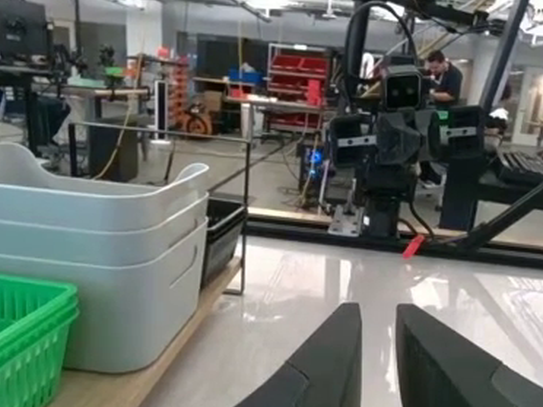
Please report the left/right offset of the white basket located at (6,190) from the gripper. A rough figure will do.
left by 22 centimeters
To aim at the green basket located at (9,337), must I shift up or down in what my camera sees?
down
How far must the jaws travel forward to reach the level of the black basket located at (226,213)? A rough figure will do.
38 centimeters
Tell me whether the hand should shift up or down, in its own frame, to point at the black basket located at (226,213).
down
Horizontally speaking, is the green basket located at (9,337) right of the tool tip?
no
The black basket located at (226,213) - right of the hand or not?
no
